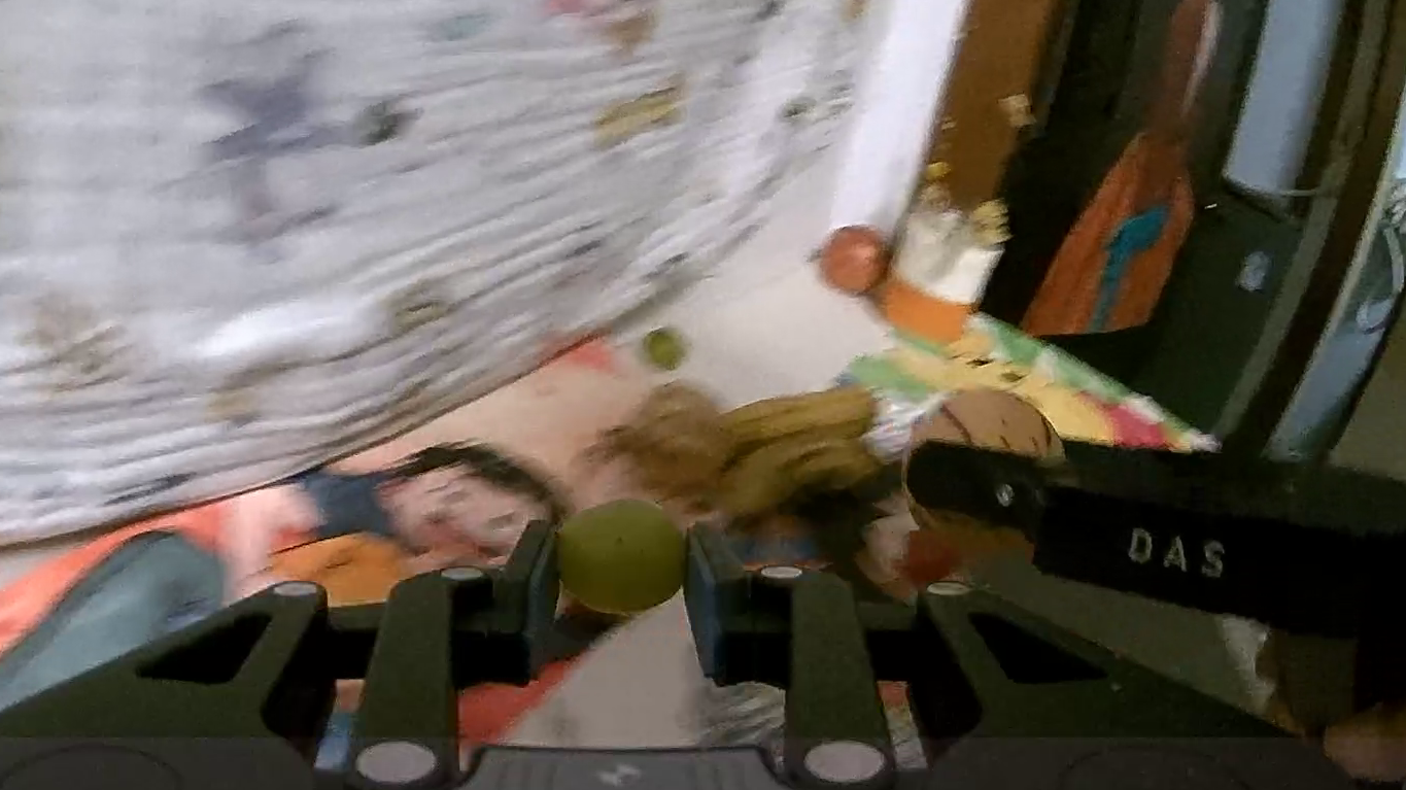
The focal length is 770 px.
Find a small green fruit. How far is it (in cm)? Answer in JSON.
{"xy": [621, 554], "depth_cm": 14.0}
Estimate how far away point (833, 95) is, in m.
0.533
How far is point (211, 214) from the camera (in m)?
0.199
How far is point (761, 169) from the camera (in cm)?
47.3
